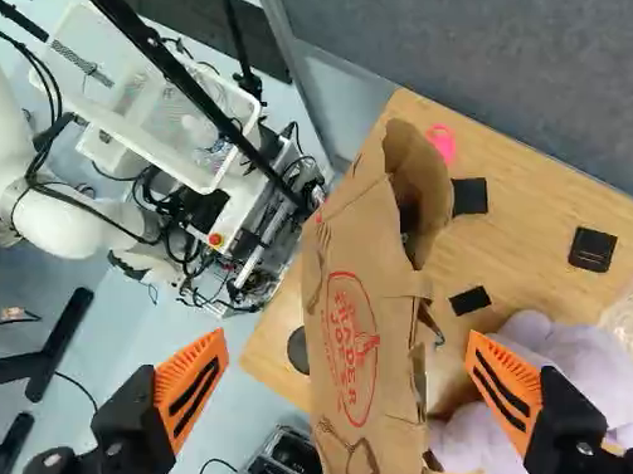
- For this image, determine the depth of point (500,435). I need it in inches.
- about 13.8in
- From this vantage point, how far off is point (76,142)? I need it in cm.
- about 159.9cm
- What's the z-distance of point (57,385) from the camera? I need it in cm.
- about 140.3cm
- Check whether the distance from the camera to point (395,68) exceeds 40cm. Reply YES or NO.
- YES
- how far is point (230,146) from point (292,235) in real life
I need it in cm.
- about 40.6cm
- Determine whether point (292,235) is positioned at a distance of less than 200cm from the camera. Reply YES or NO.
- YES
